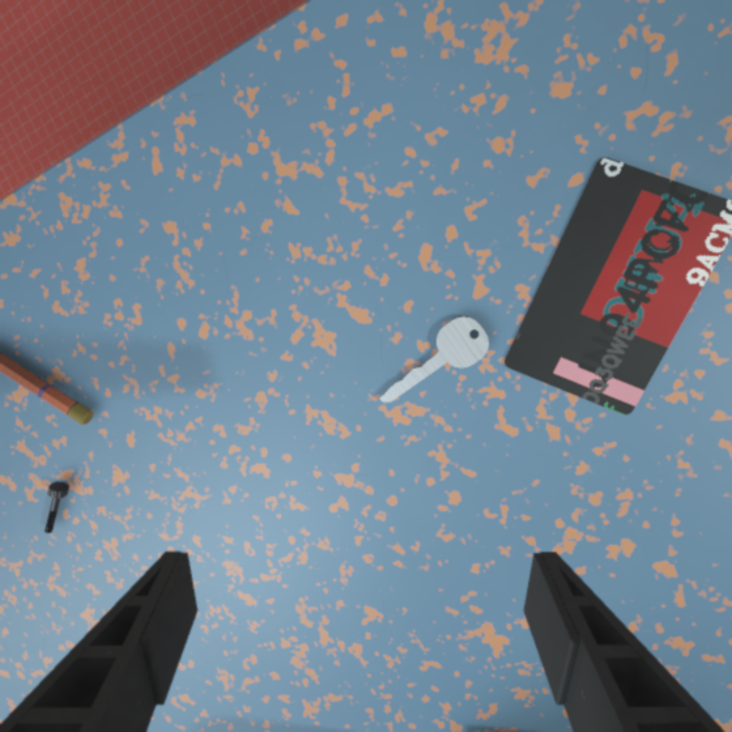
<question>how far ahead along the gripper direction is the pencil
A: 143 mm
B: 69 mm</question>
<answer>A</answer>
<question>In the wrist camera's image, what's the vertical gap between the key and the gripper's pointing direction in mm?</question>
<answer>11 mm up</answer>
<question>How far past the fingertips, in the pointing direction, is the bolt?
A: 80 mm
B: 219 mm
C: 132 mm</question>
<answer>C</answer>
<question>Determine the left-right offset of the card from the fingertips.
A: 99 mm left
B: 99 mm right</question>
<answer>B</answer>
